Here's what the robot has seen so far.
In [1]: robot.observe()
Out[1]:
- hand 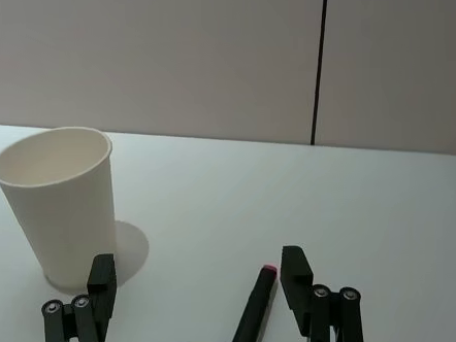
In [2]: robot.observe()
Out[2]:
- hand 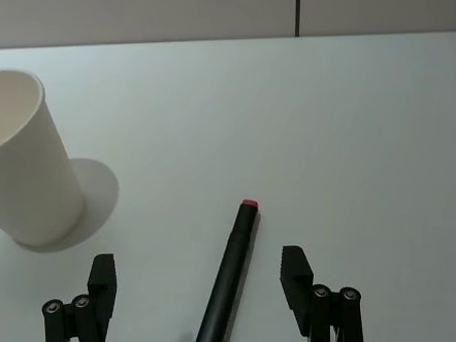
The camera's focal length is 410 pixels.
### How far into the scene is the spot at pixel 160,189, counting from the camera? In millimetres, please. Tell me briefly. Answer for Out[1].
That's 455 mm.

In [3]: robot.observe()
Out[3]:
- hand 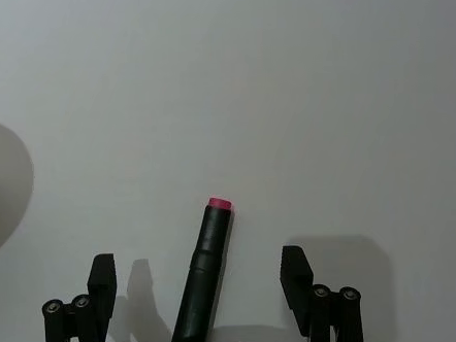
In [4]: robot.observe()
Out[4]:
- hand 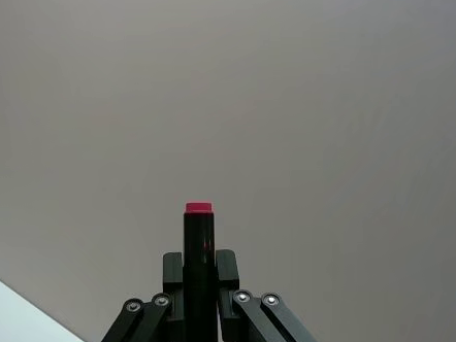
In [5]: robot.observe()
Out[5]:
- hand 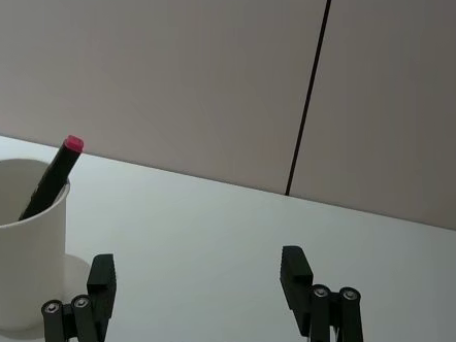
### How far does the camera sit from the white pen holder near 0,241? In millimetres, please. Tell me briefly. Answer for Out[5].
Estimated at 246 mm.

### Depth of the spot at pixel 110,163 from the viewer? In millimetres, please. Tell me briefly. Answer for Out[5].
Roughly 521 mm from the viewpoint.

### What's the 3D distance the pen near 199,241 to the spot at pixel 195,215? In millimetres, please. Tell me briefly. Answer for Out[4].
Roughly 10 mm in a straight line.

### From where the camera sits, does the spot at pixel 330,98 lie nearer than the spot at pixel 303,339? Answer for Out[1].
no

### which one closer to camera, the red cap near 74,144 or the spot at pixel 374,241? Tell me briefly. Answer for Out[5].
The closer one is the red cap near 74,144.

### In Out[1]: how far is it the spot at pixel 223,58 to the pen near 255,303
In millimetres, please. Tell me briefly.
Straight line: 288 mm.

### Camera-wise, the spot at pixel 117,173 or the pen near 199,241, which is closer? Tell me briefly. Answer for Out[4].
Going with the pen near 199,241.

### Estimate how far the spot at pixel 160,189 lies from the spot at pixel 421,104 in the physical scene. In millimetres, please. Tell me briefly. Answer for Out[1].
Close to 307 mm.

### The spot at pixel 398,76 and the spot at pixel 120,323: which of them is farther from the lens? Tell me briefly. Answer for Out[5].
The spot at pixel 398,76, by depth.

